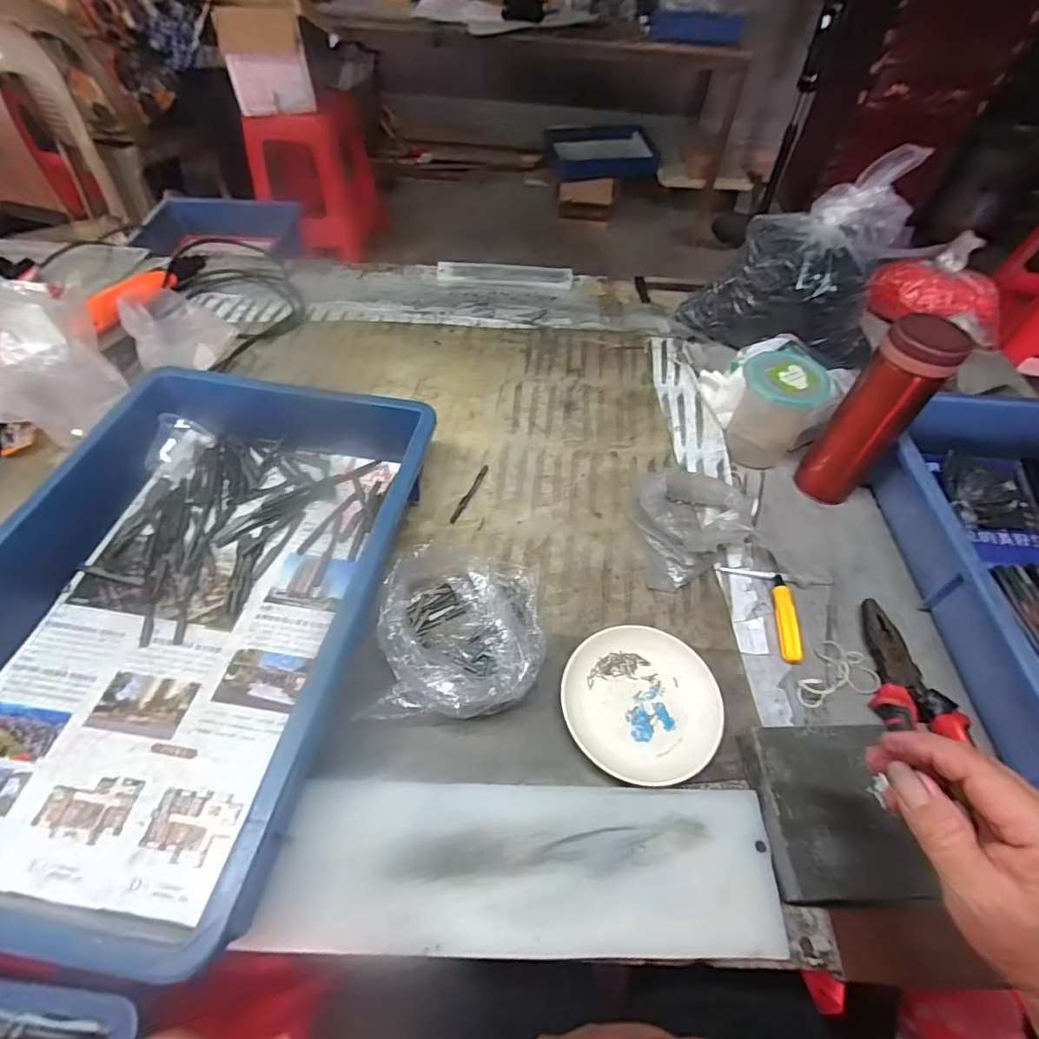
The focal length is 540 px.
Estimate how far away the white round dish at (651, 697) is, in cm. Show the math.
Opposite edges: (560, 706), (724, 706)
Real size ~ 12.7 cm
Apparent size = 724 - 560 = 164 px
Distance = focal length * real size / apparent size = 540 * 12.7 / 164 = 41.8 cm
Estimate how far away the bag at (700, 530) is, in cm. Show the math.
Opposite edges: (675, 468), (675, 590)
Real size ~ 11.7 cm
Apparent size = 590 - 468 = 122 px
Distance = focal length * real size / apparent size = 540 * 11.7 / 122 = 51.8 cm
